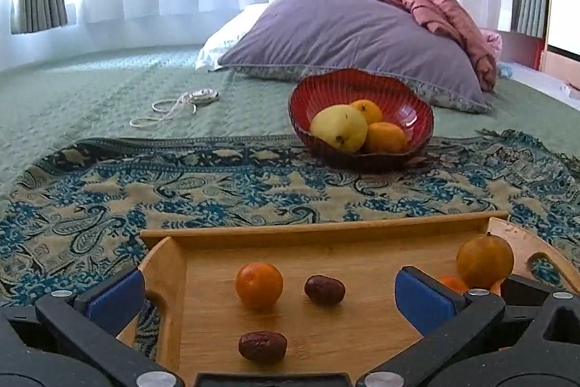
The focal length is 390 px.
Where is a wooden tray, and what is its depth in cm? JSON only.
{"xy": [189, 268], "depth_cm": 31.7}
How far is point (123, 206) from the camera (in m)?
0.405
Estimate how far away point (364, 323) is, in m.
0.267
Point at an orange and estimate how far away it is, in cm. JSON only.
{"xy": [258, 282], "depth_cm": 27.0}
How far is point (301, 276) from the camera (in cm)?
31.3
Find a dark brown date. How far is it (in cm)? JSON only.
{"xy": [258, 346], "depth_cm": 22.8}
